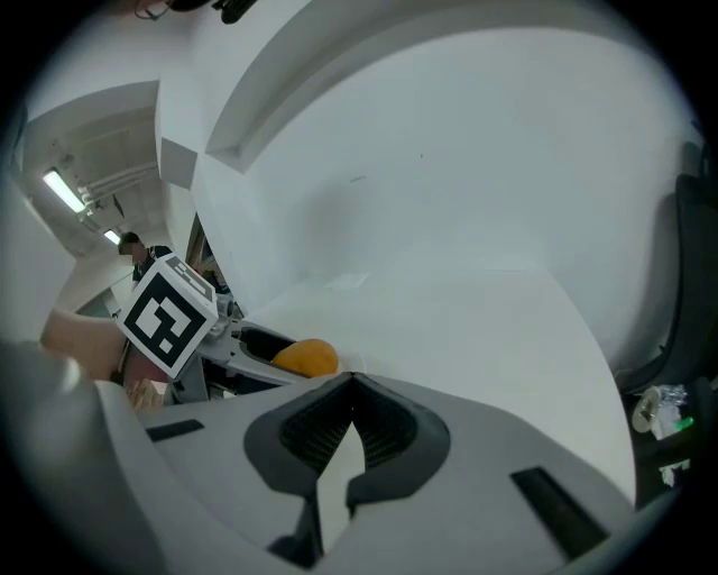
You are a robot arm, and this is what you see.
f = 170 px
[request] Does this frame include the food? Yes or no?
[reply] yes
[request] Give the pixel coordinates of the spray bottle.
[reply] no spray bottle in this image
